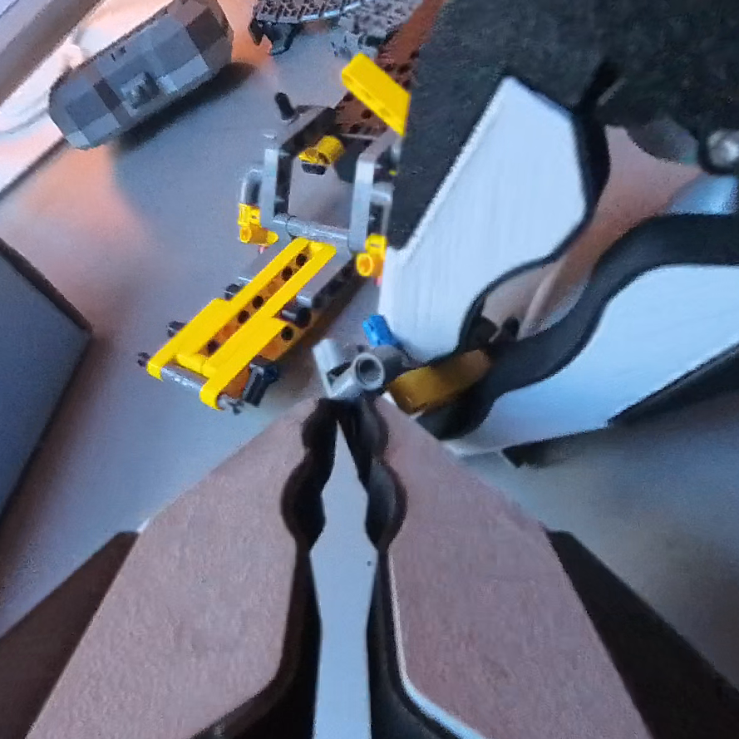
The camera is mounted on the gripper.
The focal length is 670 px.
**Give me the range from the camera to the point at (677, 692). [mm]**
About 69 mm.

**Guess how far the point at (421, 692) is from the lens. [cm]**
About 6.8 cm.

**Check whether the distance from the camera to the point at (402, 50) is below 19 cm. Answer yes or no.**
No.

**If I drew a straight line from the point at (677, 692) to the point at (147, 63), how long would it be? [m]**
About 0.379 m.

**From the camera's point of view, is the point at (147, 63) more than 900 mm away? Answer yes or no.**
No.

